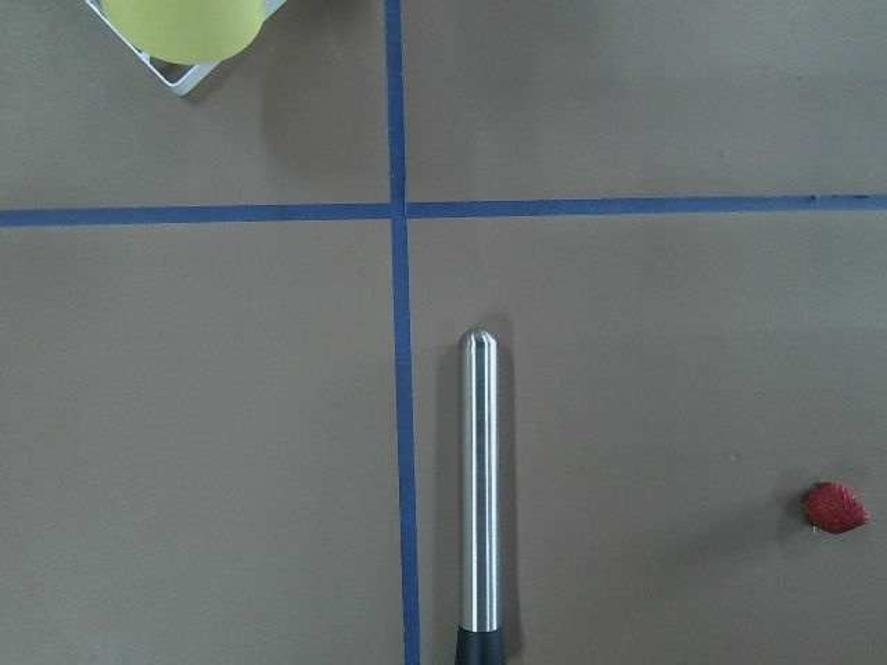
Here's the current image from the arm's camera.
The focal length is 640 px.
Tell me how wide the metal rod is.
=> 0.8 inches or so.
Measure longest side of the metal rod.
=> Around 6.8 inches long.
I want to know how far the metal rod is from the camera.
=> Looks like 14.8 inches.
